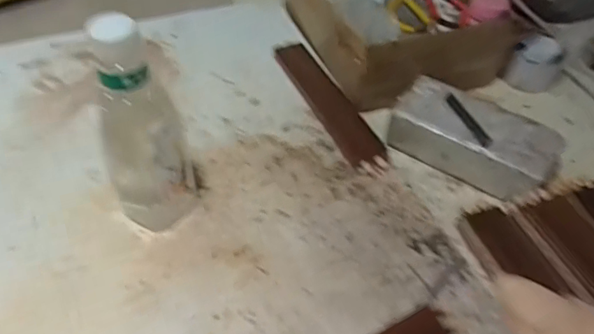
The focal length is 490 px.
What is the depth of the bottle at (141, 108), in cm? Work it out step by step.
Endpoints: (112, 12), (165, 230)
Real size ≈ 21.7 cm
Size in the image = sqrt((165 - 112)^2 + (230 - 12)^2) = 224 px
Depth = focal length * real size / size in the image = 490 * 21.7 / 224 = 47.5 cm
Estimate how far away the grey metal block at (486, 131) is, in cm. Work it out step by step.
Endpoints: (394, 106), (554, 175)
Real size ≈ 23.1 cm
Size in the image = sqrt((554 - 394)^2 + (175 - 106)^2) = 174 px
Depth = focal length * real size / size in the image = 490 * 23.1 / 174 = 65.1 cm
